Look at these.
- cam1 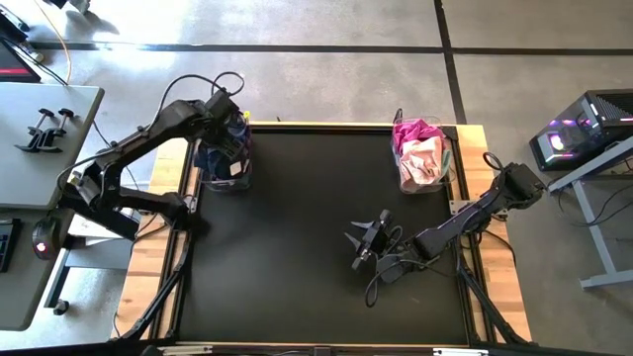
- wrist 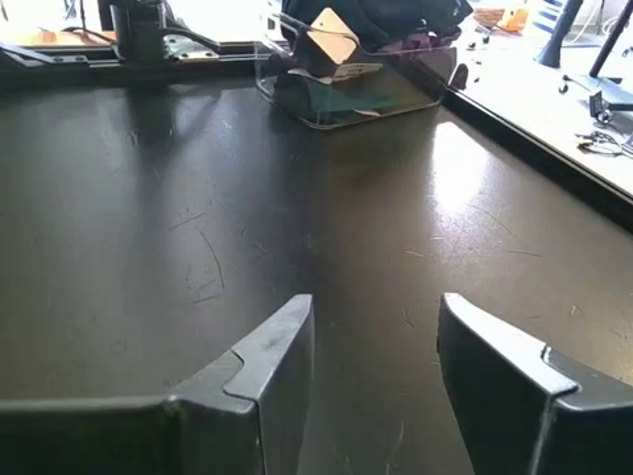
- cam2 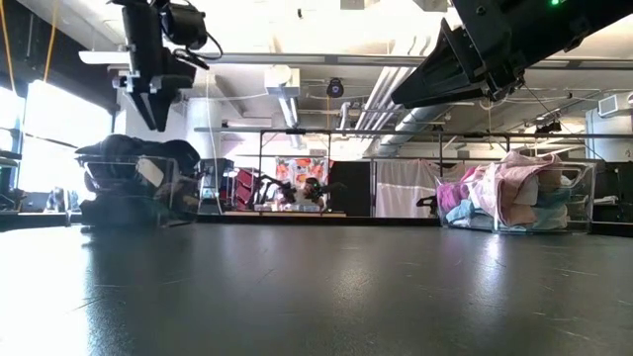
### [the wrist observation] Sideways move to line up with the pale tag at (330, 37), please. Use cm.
Left by 2.0 centimeters.

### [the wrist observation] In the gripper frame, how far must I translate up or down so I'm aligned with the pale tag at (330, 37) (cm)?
Up by 9.3 centimeters.

